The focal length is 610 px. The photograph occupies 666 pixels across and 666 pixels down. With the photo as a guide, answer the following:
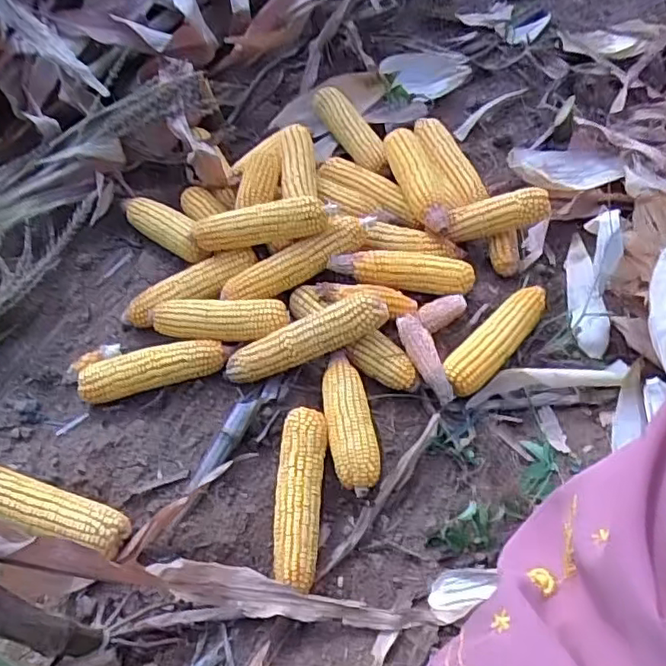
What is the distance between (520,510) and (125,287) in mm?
655

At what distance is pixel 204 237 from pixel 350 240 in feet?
0.690

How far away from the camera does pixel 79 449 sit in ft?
2.572

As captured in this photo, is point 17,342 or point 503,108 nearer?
point 17,342

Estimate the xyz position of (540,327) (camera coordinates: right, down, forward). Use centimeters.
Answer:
(28.0, -0.8, 82.3)

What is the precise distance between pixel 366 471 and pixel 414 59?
0.860 metres

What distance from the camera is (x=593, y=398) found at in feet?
2.598

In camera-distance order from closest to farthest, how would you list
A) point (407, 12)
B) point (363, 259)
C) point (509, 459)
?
point (509, 459)
point (363, 259)
point (407, 12)

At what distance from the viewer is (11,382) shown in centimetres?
86.0

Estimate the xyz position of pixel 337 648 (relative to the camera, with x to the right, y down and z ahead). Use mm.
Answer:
(5, 336, 649)

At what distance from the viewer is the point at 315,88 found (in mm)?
1079

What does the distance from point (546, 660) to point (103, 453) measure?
0.688 meters

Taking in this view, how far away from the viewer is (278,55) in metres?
1.169

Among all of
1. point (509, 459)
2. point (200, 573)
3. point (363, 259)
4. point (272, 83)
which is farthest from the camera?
point (272, 83)

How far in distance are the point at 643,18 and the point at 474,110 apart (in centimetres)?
42.3

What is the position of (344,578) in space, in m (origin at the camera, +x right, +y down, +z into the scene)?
(0.012, 0.278, 0.690)

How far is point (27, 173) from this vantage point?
3.160ft

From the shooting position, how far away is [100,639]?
1.946ft

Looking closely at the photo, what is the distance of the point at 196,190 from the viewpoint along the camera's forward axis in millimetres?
991

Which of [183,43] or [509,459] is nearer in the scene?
[509,459]

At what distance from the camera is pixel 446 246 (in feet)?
2.884

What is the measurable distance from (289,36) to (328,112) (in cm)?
18.4
